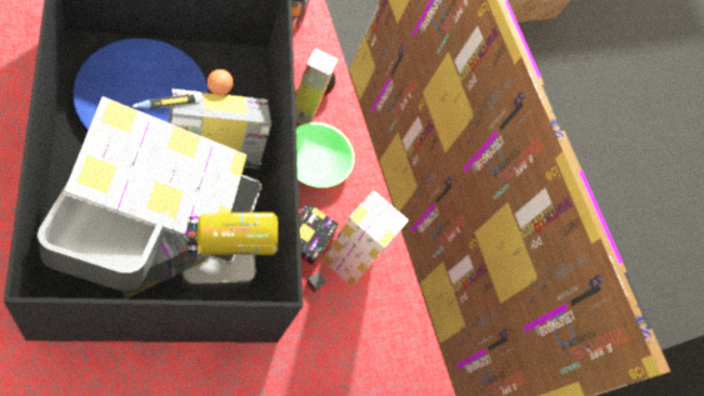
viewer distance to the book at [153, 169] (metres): 1.14
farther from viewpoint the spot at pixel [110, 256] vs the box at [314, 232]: box at [314, 232]
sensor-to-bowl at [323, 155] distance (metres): 1.42
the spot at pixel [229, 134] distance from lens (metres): 1.26
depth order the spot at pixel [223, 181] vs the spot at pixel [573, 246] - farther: spot at pixel [573, 246]
